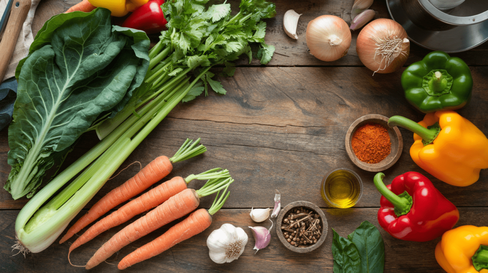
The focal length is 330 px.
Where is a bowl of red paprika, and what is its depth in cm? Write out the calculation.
Location: (373, 143)
Edges: (351, 124), (395, 162)
Size in the image = √((395 − 351)² + (162 − 124)²) = 58 px
Actual size ≈ 7.5 cm
Depth = focal length × actual size ÷ size in the image = 330 × 7.5 ÷ 58 = 42.7 cm
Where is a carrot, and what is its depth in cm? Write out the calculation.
Location: (144, 204)
Edges: (69, 248), (226, 169)
Size in the image = √((226 − 69)² + (248 − 169)²) = 176 px
Actual size ≈ 22.5 cm
Depth = focal length × actual size ÷ size in the image = 330 × 22.5 ÷ 176 = 42.2 cm
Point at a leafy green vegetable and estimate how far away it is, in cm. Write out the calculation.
Location: (70, 89)
Edges: (4, 187), (109, 12)
Size in the image = √((109 − 4)² + (187 − 12)²) = 204 px
Actual size ≈ 23.3 cm
Depth = focal length × actual size ÷ size in the image = 330 × 23.3 ÷ 204 = 37.7 cm
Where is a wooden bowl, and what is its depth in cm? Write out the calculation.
Location: (392, 140)
Edges: (352, 122), (395, 162)
Size in the image = √((395 − 352)² + (162 − 122)²) = 59 px
Actual size ≈ 7.5 cm
Depth = focal length × actual size ÷ size in the image = 330 × 7.5 ÷ 59 = 41.9 cm
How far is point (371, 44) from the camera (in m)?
0.415
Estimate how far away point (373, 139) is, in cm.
42.3
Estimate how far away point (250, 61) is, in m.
0.439
